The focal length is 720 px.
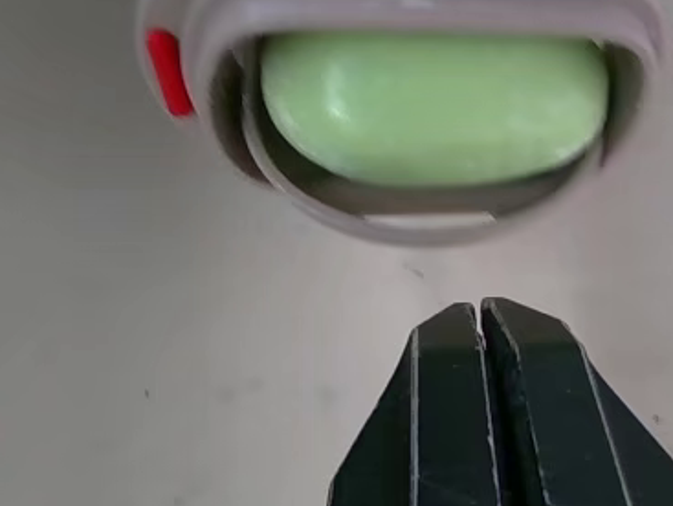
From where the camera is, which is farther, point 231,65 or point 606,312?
point 606,312

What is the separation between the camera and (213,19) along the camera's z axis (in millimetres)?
83

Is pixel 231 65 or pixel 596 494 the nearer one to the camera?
pixel 596 494

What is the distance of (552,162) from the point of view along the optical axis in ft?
0.278

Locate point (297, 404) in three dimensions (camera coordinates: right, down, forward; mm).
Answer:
(-7, 28, 131)

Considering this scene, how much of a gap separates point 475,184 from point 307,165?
0.072 ft

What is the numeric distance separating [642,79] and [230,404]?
8.8 centimetres

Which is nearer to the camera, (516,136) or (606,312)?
(516,136)

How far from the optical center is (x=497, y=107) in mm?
82

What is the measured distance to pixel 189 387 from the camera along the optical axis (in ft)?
0.435

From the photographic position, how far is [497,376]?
0.076 m

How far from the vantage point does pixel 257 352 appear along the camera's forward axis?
134 millimetres

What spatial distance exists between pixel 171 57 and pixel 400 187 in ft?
0.112

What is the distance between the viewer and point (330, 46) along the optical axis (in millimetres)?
82

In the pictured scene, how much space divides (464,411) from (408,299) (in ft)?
0.222

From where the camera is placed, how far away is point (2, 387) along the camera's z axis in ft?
0.441

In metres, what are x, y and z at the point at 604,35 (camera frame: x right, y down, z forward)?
(0.032, -0.026, 0.083)

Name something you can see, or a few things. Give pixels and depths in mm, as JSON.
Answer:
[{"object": "green soap bar", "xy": [435, 109], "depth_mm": 81}]
